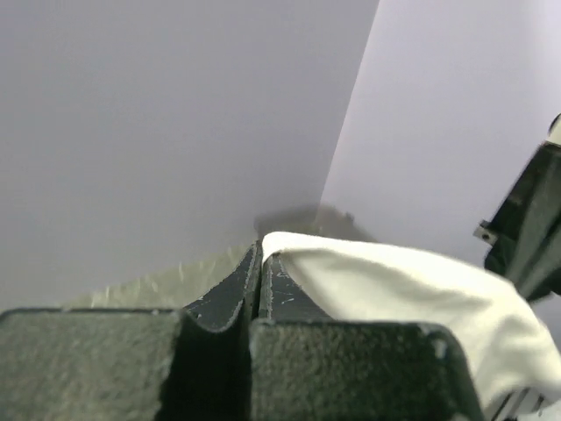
What's the 3D distance point 135,210 to point 183,143? Spell it out.
Eighteen centimetres
For the log: distance between point 294,156 and point 493,127? Spell it out.
Forty-eight centimetres
Which is farther away in this picture, point 553,306 or point 294,156?
Point 294,156
Measure how far point 181,100 and point 553,306 are from each other. Spell it out.
Eighty-eight centimetres
Depth reading at point 183,143? Spell it out.
Seventy-three centimetres
Guess how far point 181,100 is from the lens. Spell it out.
Sixty-eight centimetres
